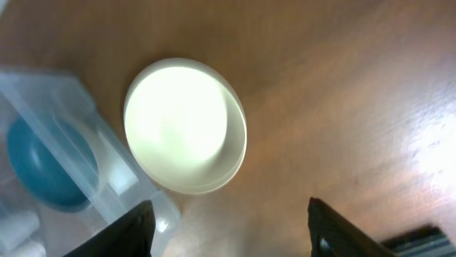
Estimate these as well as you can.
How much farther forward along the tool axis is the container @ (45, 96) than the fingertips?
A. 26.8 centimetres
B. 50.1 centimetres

A. 26.8 centimetres

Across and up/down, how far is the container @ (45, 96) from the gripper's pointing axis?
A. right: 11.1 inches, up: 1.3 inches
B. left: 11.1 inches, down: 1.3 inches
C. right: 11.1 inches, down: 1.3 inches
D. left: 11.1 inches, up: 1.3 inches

B. left: 11.1 inches, down: 1.3 inches

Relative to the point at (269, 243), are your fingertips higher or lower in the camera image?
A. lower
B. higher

B. higher

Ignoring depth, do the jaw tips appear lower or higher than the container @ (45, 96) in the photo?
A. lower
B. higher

A. lower

